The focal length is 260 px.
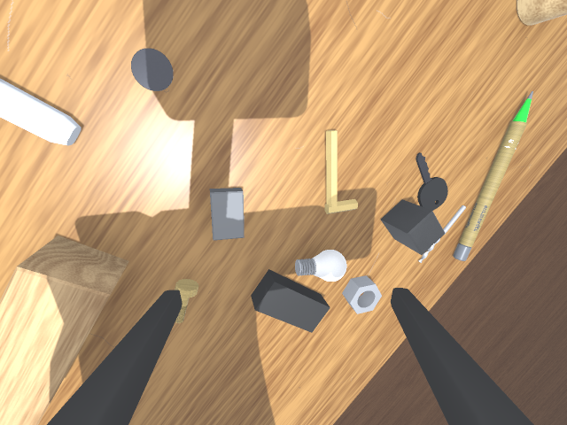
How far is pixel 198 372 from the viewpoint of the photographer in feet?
0.667

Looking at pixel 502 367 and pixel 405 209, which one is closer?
pixel 405 209

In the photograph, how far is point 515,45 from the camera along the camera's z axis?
0.194 meters

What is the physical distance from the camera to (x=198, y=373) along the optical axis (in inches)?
8.02

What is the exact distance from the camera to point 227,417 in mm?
227

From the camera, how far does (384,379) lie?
1577 mm

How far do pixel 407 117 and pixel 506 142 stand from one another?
0.317 feet

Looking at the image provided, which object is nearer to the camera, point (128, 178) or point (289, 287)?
point (128, 178)

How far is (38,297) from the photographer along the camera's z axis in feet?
0.391

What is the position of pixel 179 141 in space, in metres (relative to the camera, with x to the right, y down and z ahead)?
(-0.060, -0.041, 0.150)

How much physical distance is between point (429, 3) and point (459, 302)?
1.814 metres

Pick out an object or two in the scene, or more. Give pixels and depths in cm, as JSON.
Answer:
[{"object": "bolt", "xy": [186, 291], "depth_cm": 16.4}, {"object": "bulb", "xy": [323, 266], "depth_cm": 18.3}, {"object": "nut", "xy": [365, 298], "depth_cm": 22.2}, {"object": "hex key", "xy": [332, 178], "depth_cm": 17.7}, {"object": "coin", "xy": [151, 69], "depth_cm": 13.4}, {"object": "block", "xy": [227, 213], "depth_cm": 15.9}]

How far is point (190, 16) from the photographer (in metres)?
0.134

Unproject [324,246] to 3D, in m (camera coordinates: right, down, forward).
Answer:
(0.032, 0.026, 0.201)

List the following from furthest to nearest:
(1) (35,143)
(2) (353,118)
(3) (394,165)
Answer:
1. (3) (394,165)
2. (2) (353,118)
3. (1) (35,143)

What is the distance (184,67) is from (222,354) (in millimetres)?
201

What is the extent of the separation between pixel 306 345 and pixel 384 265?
0.319ft

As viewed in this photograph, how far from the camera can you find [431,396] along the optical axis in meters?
1.784
